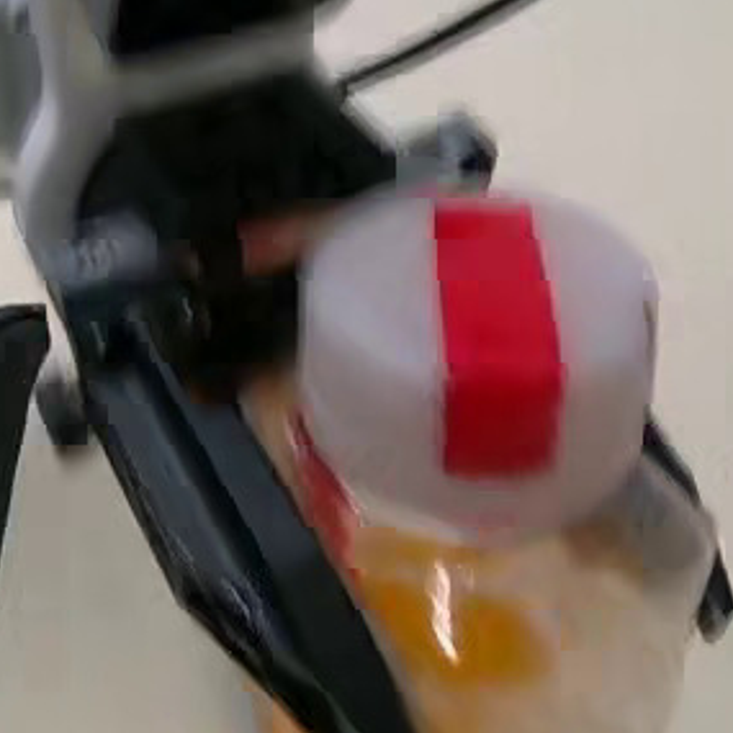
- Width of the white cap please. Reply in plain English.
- Roughly 38 millimeters.
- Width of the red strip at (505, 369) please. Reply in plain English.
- Roughly 12 millimeters.
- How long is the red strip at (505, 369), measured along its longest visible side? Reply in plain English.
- around 32 millimeters
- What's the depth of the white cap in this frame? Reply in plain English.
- That's 105 millimeters.
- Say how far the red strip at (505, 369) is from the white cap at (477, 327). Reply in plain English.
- It comes to 6 millimeters.
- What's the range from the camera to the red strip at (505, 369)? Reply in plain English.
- 102 millimeters from the camera.
